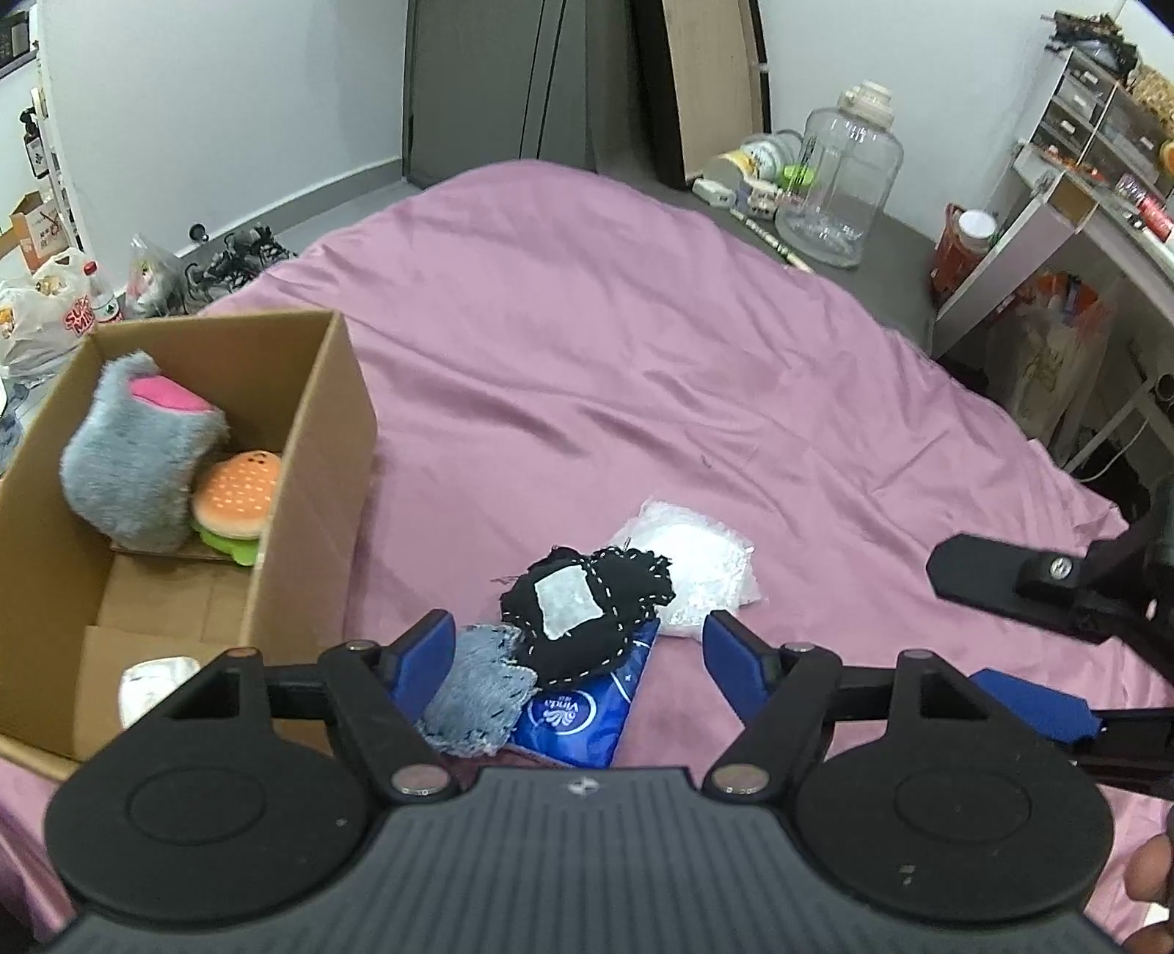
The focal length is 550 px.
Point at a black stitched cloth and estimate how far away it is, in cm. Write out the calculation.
Position in the image: (577, 607)
Endpoints: (517, 661), (652, 552)
Size in pixels = sqrt((652 - 517)^2 + (661 - 552)^2) = 174 px
Physical size ≈ 6.5 cm
Depth = focal length * physical size / size in pixels = 550 * 6.5 / 174 = 20.5 cm
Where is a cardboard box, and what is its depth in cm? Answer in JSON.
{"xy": [185, 607], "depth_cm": 20.5}
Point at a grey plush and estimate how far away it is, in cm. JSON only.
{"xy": [470, 717], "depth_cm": 17.2}
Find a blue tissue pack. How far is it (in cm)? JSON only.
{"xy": [577, 726], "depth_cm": 18.5}
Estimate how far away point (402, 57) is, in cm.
104.8
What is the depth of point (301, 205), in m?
1.133
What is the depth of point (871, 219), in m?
0.494
